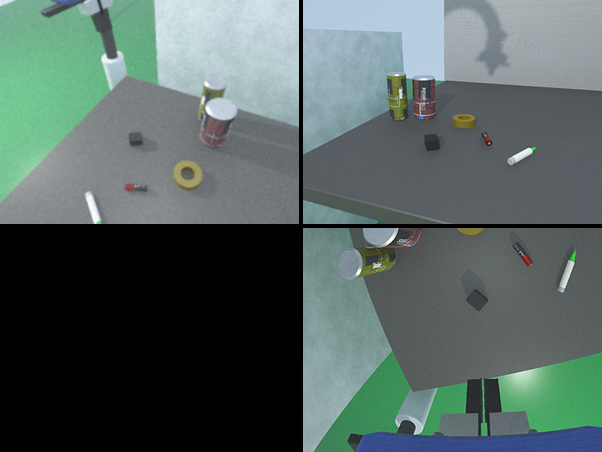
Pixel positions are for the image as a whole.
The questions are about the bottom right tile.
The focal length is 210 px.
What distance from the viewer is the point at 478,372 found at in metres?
0.491

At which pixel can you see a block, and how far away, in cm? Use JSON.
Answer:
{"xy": [476, 299], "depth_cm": 39.7}

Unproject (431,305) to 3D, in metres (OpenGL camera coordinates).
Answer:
(-0.046, 0.073, -0.443)

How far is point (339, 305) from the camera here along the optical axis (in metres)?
0.697

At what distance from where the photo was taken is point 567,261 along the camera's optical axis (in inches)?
13.79

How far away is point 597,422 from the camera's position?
1.379 m

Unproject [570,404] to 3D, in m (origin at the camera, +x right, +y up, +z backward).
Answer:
(0.877, -0.493, -1.343)

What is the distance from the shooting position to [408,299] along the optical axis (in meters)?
0.446

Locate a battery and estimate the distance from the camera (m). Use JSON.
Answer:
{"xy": [522, 253], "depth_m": 0.352}

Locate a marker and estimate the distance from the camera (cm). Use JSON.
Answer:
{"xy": [566, 272], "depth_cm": 34.9}

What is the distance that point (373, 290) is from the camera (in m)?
0.452

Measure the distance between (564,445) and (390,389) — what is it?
1.638m

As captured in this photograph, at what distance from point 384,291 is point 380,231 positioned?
0.600 ft

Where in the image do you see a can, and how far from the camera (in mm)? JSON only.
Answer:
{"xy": [391, 229], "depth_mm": 275}

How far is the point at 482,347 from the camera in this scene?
1.513 feet

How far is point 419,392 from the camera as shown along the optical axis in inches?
26.26

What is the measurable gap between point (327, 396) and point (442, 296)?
47.3 cm
